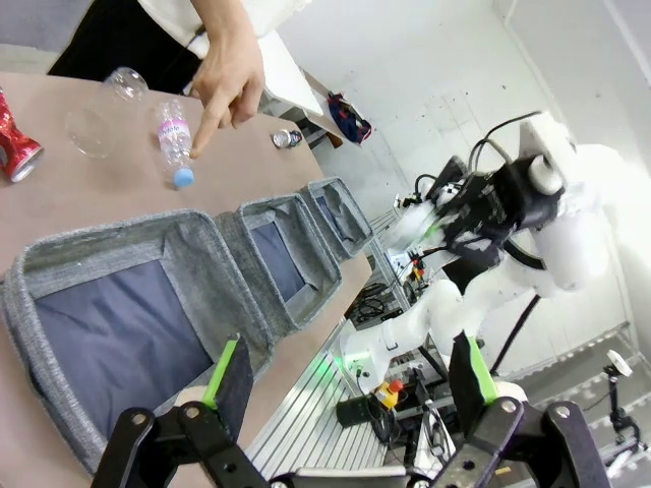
Which sits in front relative to the camera, pixel [234, 22] or the baskets @ [219, 270]? Use a full sentence.
=> Pixel [234, 22] and the baskets @ [219, 270] differ in depth, and the closer of them is pixel [234, 22].
Which sits in front relative to the camera, pixel [426, 101] or pixel [593, 92]? Use a full sentence.
=> Pixel [426, 101] and pixel [593, 92] differ in depth, and the closer of them is pixel [593, 92].
Which sits in front relative to the camera, pixel [219, 159] or pixel [374, 164]? Use a full sentence.
=> Pixel [219, 159] and pixel [374, 164] differ in depth, and the closer of them is pixel [219, 159].
Which sits in front relative to the camera, pixel [101, 155] or pixel [520, 167]? Use a full sentence.
=> Pixel [101, 155] and pixel [520, 167] differ in depth, and the closer of them is pixel [520, 167].
What is the Euclidean distance between pixel [374, 164] and pixel [593, 92] in cm? Use a full sentence.
=> The distance from pixel [374, 164] to pixel [593, 92] is 236.6 centimeters.
